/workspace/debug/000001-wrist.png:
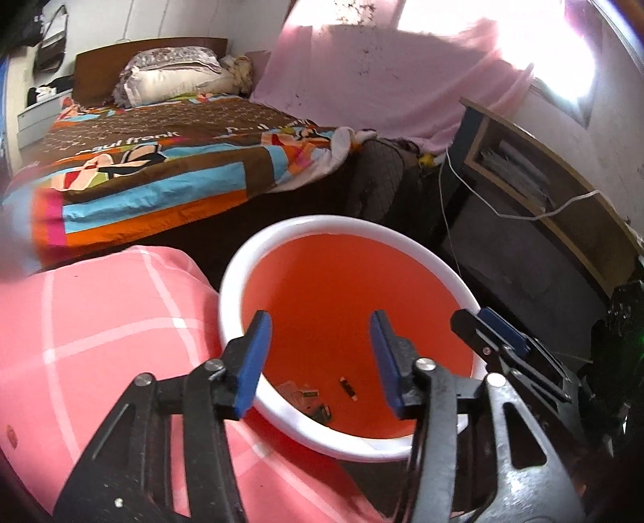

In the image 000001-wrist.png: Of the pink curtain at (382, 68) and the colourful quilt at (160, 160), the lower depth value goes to the colourful quilt.
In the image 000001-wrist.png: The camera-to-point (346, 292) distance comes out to 0.349 meters.
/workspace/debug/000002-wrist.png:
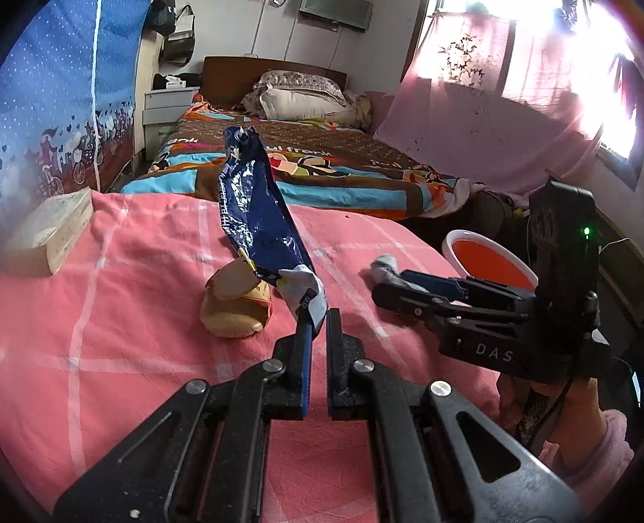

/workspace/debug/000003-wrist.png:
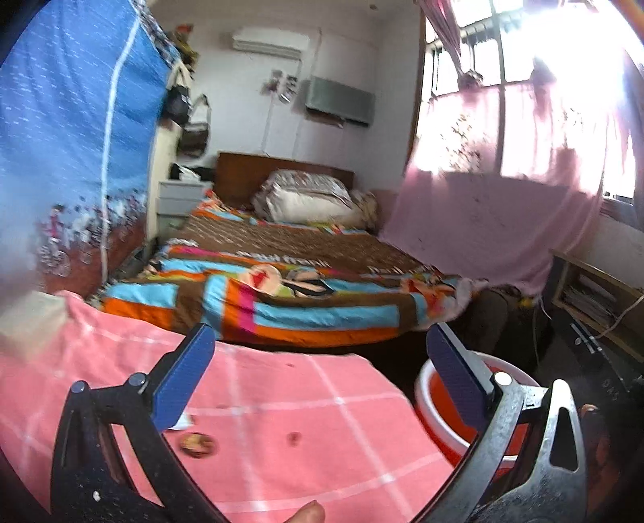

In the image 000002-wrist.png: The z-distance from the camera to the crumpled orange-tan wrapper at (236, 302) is 0.149 meters.
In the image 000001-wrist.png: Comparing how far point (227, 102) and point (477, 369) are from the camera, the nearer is point (477, 369).
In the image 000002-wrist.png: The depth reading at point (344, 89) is 2.119 meters.
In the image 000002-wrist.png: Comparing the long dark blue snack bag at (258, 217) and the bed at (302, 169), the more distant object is the bed.
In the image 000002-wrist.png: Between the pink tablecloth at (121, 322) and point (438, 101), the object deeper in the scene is point (438, 101).
